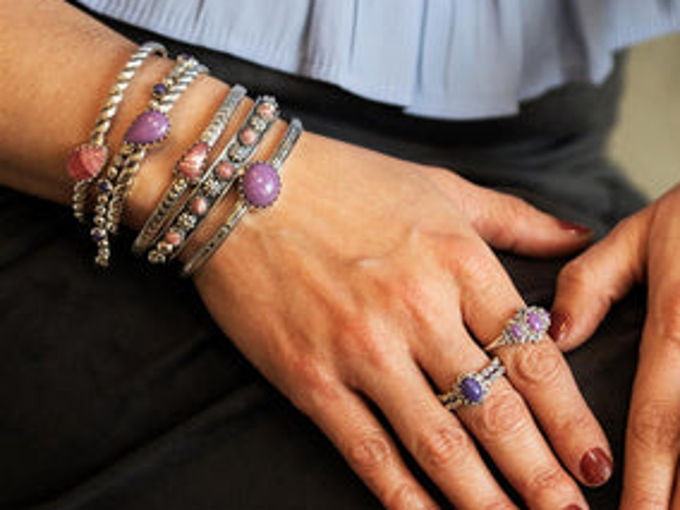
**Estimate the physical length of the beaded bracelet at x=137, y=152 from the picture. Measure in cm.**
Approx. 6.9 centimetres.

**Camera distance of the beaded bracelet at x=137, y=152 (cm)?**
Approx. 58.3 centimetres.

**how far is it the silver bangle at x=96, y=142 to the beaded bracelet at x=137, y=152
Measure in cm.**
Approx. 1.5 centimetres.

